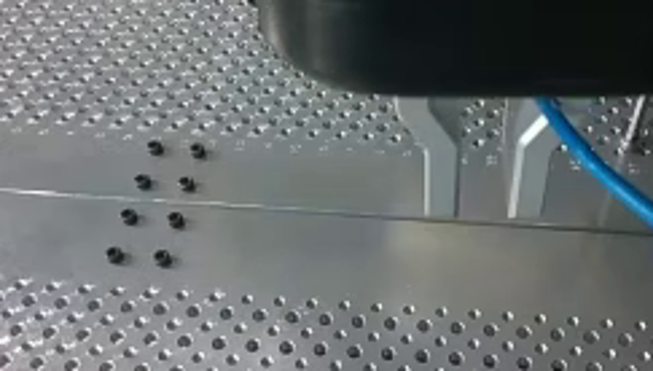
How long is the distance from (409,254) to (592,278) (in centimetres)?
11.7

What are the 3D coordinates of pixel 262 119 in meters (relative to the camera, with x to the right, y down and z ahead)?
(-0.047, -0.048, 0.608)

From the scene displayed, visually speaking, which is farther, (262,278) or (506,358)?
(262,278)

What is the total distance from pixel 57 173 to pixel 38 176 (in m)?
0.012

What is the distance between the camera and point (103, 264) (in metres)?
0.537

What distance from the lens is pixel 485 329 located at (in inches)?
19.13

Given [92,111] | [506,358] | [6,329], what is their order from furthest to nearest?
[92,111], [6,329], [506,358]

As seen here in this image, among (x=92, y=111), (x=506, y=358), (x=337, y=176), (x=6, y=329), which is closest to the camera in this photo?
(x=506, y=358)

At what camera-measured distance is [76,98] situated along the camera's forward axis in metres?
0.633

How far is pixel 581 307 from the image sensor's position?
490 millimetres

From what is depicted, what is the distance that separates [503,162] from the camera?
0.565 meters

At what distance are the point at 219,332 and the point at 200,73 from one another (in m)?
0.226

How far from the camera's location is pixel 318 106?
0.613 meters

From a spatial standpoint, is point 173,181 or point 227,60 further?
point 227,60

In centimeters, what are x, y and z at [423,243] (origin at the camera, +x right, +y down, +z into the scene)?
(6.3, 3.8, 52.8)

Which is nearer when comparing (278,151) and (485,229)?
(485,229)

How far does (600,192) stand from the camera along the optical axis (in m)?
0.543

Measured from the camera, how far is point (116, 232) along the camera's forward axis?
21.72 inches

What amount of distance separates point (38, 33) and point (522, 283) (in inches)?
17.11

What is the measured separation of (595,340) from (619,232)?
0.083 metres

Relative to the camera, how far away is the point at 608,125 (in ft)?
1.903

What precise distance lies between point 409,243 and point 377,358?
0.084m

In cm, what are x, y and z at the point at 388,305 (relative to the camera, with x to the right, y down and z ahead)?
(3.8, 7.3, 50.2)
